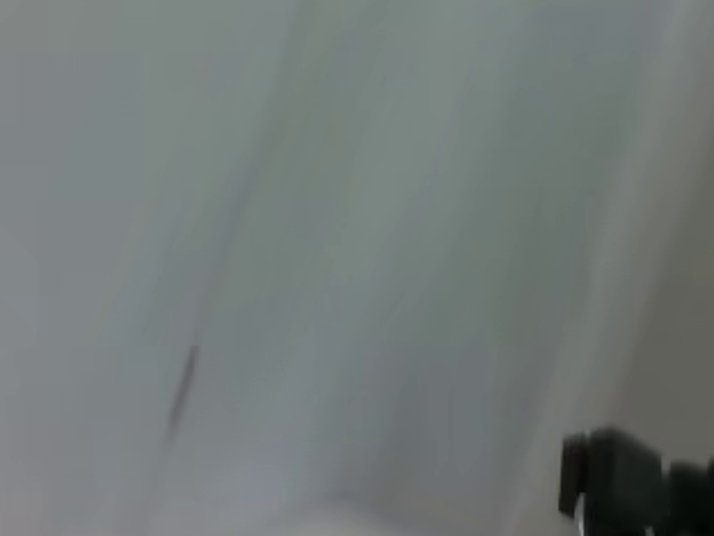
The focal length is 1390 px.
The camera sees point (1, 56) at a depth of 46.8cm.
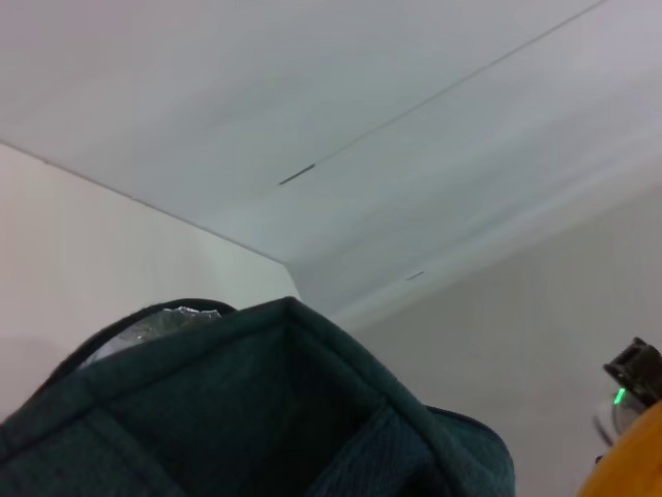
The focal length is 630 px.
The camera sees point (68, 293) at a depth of 42.9cm.
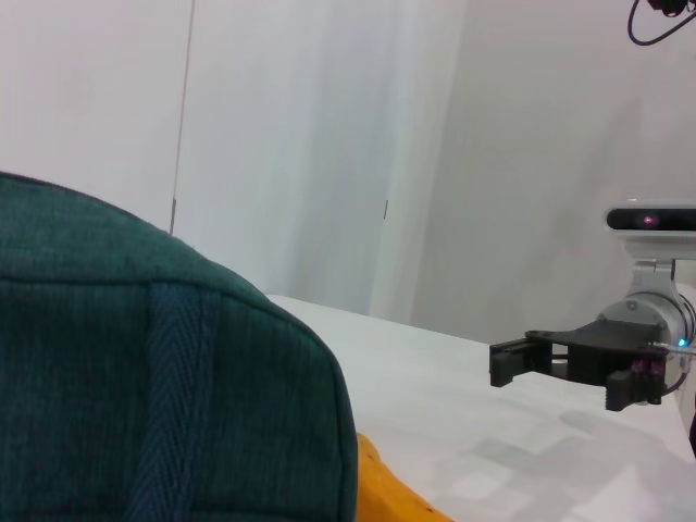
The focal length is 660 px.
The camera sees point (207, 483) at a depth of 20.1cm.
